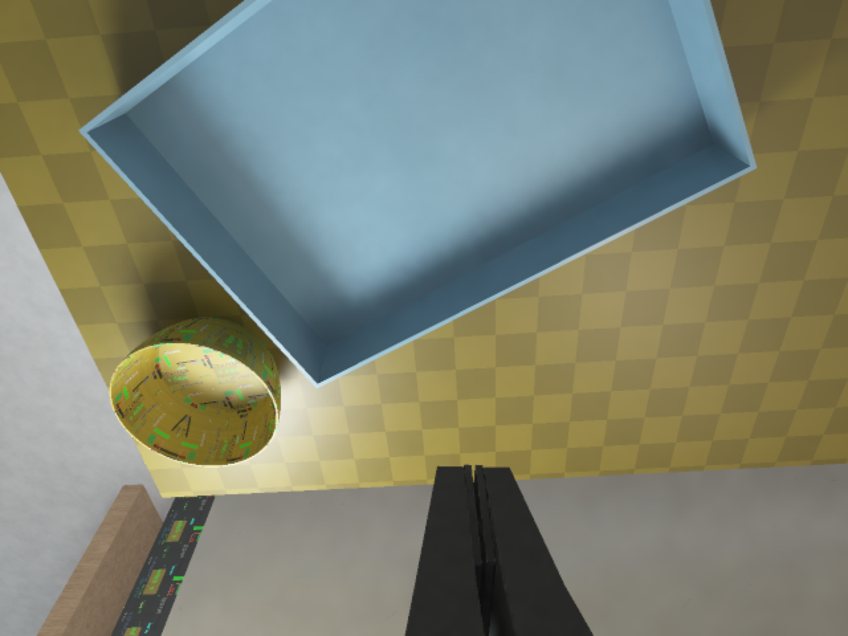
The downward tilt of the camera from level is 57°.
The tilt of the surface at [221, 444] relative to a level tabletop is 78°.
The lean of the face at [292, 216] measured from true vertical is 90°.
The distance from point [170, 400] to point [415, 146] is 0.33m.
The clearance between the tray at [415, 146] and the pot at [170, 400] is 0.03m.
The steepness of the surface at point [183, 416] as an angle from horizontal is 71°.
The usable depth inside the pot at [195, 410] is 0.06m.
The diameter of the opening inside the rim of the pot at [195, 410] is 0.13m.
